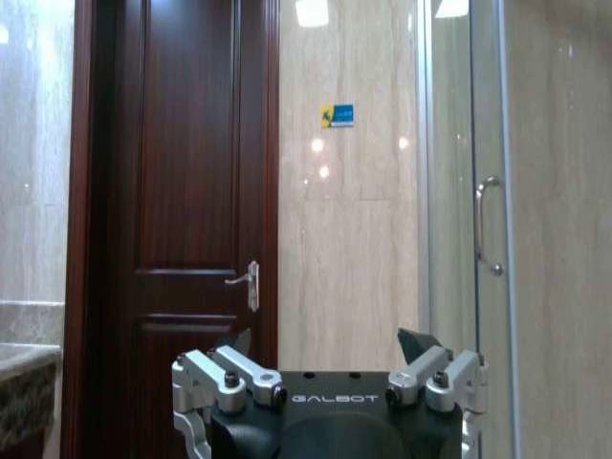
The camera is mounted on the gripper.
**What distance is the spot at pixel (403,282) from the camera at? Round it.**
106 cm

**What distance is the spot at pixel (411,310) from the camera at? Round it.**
105 cm

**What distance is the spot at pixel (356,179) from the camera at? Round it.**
110 cm

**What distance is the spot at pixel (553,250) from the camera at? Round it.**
103 cm

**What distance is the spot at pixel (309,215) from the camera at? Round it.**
110 cm

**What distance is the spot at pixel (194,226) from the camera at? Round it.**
122 cm

